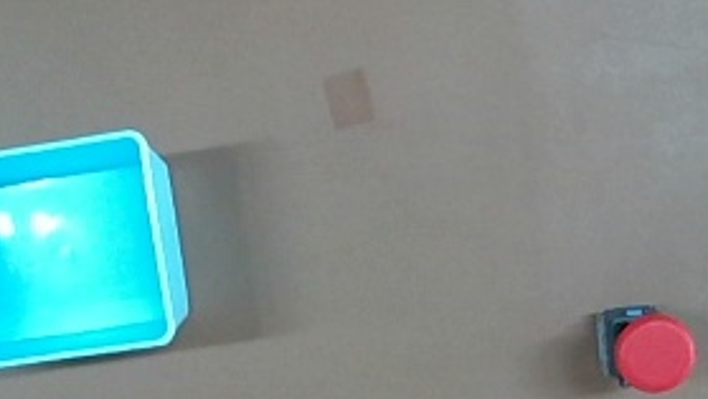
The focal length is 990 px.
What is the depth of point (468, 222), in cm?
55.4
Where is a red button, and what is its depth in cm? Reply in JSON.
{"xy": [658, 344], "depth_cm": 47.9}
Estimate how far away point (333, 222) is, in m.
0.557
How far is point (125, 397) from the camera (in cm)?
57.0
